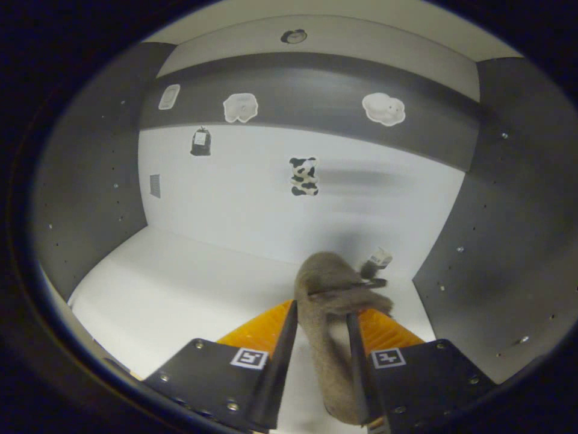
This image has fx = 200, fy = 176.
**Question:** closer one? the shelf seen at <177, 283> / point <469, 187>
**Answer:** point <469, 187>

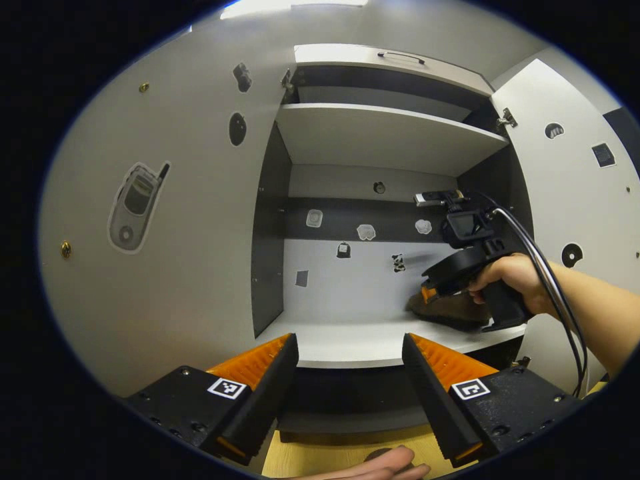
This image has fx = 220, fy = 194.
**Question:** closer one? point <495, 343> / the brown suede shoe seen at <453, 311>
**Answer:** point <495, 343>

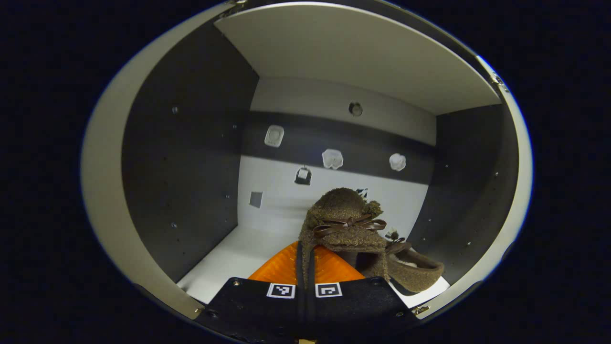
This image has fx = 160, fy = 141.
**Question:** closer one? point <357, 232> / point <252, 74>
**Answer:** point <357, 232>

